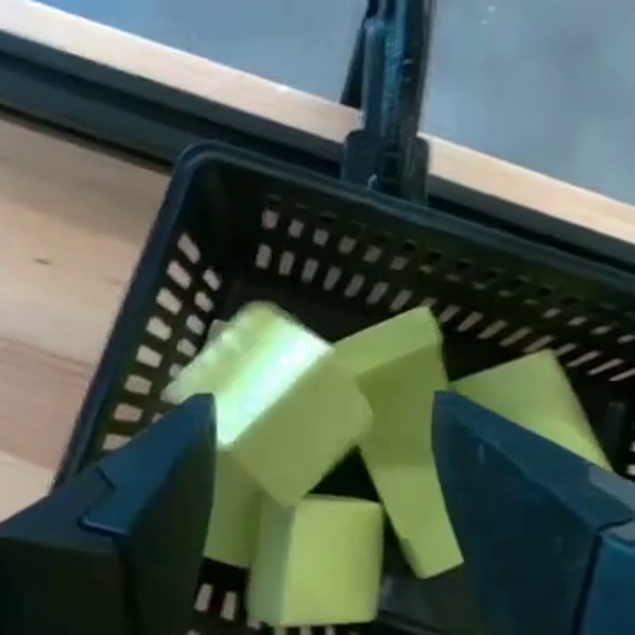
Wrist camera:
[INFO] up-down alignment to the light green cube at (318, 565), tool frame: 0.050 m down
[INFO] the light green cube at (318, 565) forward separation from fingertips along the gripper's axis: 0.014 m
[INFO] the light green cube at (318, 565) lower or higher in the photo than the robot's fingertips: lower
